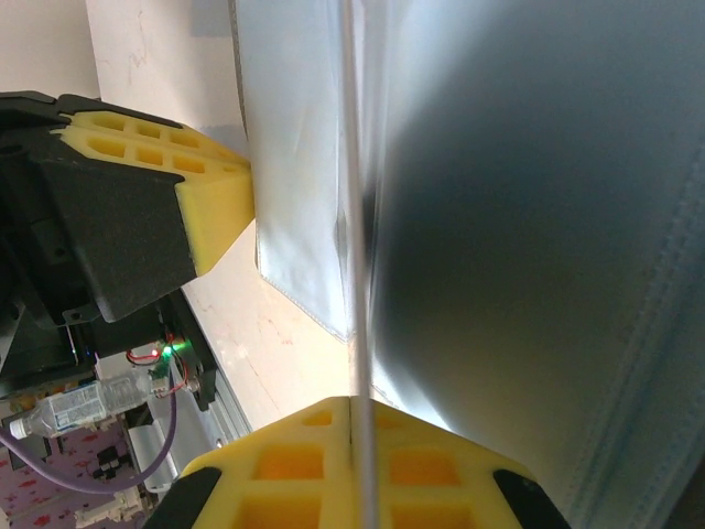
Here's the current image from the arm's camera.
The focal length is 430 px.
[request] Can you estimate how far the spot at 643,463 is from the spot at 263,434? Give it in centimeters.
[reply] 6.3 cm
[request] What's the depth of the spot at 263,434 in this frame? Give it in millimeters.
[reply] 73 mm
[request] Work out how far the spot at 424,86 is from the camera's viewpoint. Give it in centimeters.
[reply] 8.9 cm
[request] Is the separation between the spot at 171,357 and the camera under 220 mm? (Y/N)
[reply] N
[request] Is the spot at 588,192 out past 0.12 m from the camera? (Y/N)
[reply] N
